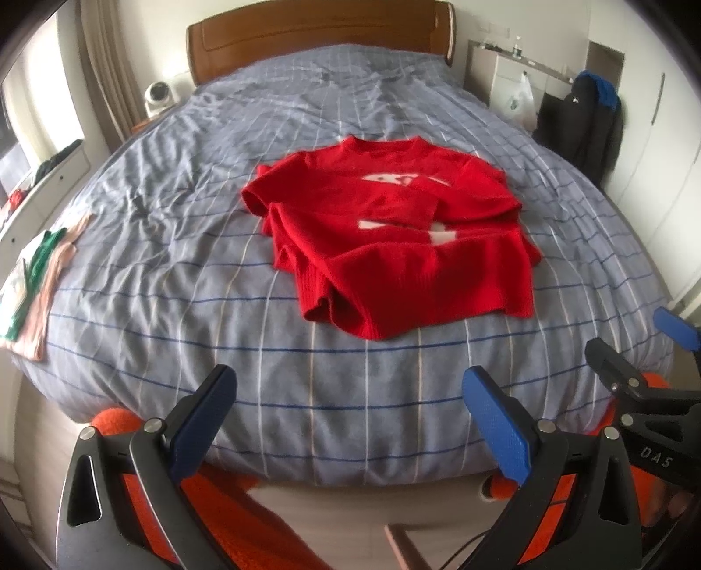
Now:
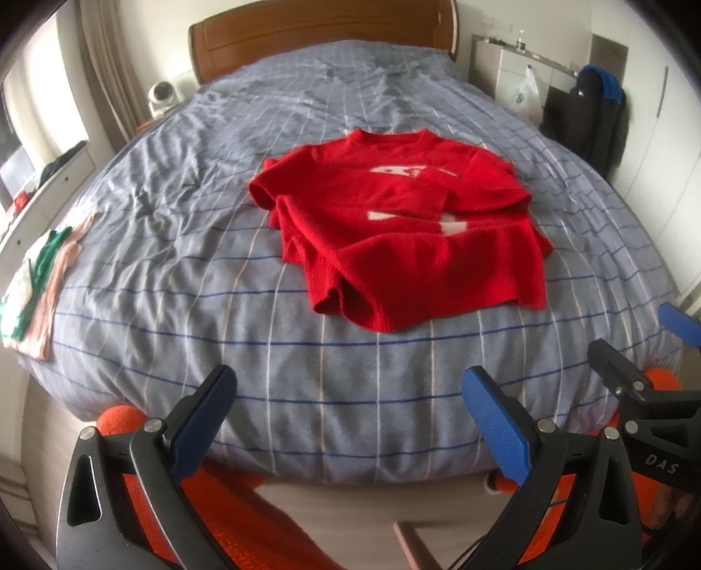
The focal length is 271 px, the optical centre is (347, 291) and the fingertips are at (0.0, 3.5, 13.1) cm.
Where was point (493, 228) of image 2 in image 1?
[483, 237]
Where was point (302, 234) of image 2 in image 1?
[293, 242]
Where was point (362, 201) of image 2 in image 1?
[353, 209]
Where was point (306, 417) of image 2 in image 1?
[296, 420]
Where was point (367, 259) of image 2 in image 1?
[356, 268]
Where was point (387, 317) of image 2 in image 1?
[375, 325]
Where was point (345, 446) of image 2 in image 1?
[334, 449]
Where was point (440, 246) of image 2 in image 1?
[429, 255]
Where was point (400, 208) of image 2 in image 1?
[391, 217]
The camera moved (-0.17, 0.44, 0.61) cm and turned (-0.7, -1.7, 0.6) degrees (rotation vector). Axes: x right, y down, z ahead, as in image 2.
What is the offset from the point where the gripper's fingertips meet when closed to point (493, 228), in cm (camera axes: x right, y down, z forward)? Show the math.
Match in image 1: (483, 237)
Lens distortion: too large to triangulate
Estimated depth: about 24.9 cm
Right of the camera: about 15.3 cm
Down from the camera: about -6.6 cm
From the fingertips = (right, down, depth) - fingertips = (15.3, -6.6, 24.9) - (0.0, 3.5, 13.1) = (15.3, -10.1, 11.8) cm
Would the fingertips close on that exact spot? no
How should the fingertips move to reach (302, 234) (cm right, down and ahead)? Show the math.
Match in image 1: (293, 242)
Lens distortion: small
Corrected for the turn = (293, 242) rotated by (0.7, 1.7, -0.6) degrees = (301, 239)
Disparity in y = 239 - 234 = 5 px, too small to triangulate
Estimated depth: about 26.6 cm
Right of the camera: about -4.6 cm
Down from the camera: about -5.7 cm
From the fingertips = (right, down, depth) - fingertips = (-4.6, -5.7, 26.6) - (0.0, 3.5, 13.1) = (-4.6, -9.2, 13.5) cm
Would the fingertips close on that exact spot? no
